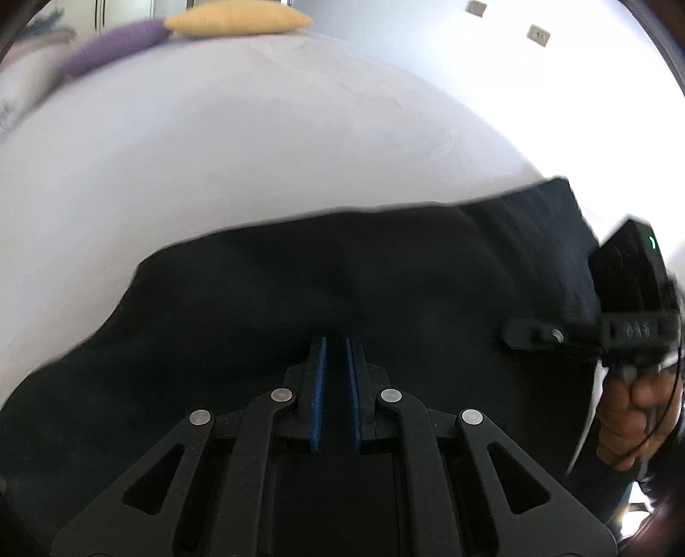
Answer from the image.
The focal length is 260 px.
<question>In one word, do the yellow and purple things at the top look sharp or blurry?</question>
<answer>Blurry</answer>
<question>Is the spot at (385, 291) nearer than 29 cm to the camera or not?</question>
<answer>Yes</answer>
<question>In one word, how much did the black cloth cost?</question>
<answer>Unknown</answer>
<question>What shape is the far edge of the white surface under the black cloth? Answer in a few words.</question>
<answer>Curved and rounded</answer>
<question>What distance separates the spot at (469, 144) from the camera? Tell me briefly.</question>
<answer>30.2 cm, roughly.</answer>
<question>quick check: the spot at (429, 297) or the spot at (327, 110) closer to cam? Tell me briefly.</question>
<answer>It looks like the spot at (429, 297) is nearer.</answer>
